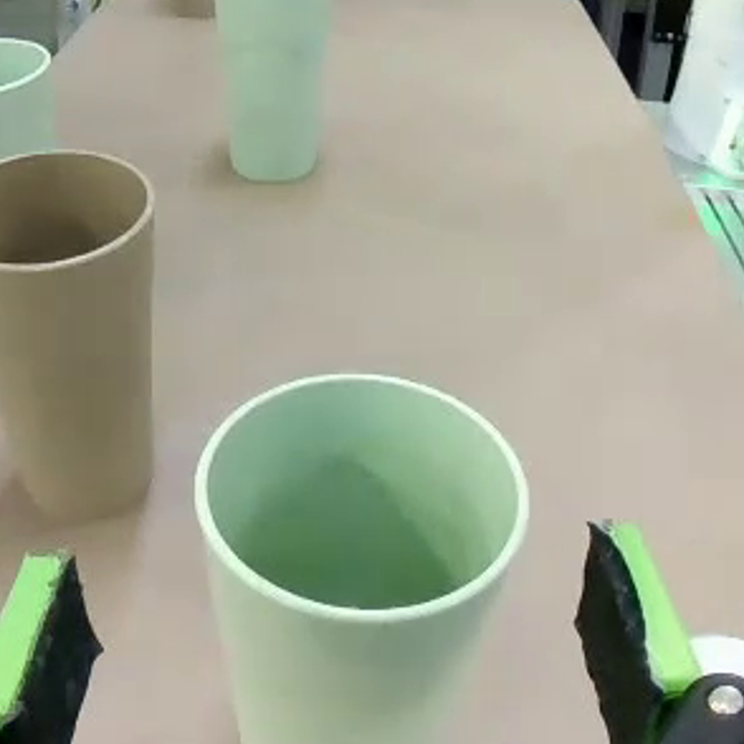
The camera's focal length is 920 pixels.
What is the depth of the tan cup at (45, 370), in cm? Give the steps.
Actual span ≈ 16.3 cm
Edge pixels: (45, 155), (45, 512)
Span in the image = 512 - 155 = 357 px
Depth = focal length * actual span / span in the image = 920 * 16.3 / 357 = 42.0 cm
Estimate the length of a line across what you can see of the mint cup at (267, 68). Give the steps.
Actual span ≈ 7.0 cm
Edge pixels: (226, 68), (322, 68)
Span in the image = 322 - 226 = 96 px
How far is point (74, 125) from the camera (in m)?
0.789
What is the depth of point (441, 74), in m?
0.879
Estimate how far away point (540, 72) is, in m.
0.891
